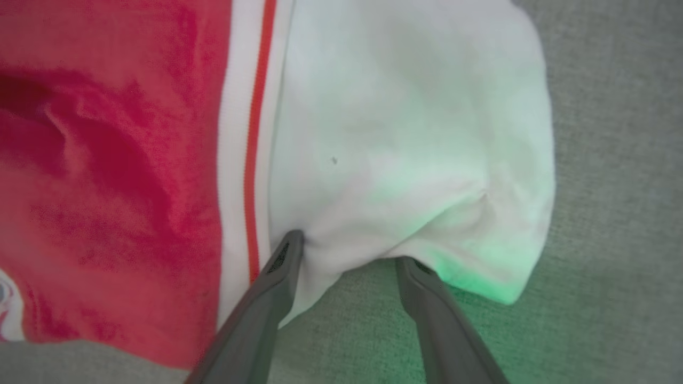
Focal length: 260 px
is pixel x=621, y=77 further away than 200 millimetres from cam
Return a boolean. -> False
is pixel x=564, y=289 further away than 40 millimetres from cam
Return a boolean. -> True
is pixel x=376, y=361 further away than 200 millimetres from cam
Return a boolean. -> False
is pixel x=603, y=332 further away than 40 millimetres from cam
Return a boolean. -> True
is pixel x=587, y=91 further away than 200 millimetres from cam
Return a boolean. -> False
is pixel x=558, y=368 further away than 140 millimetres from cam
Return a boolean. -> False
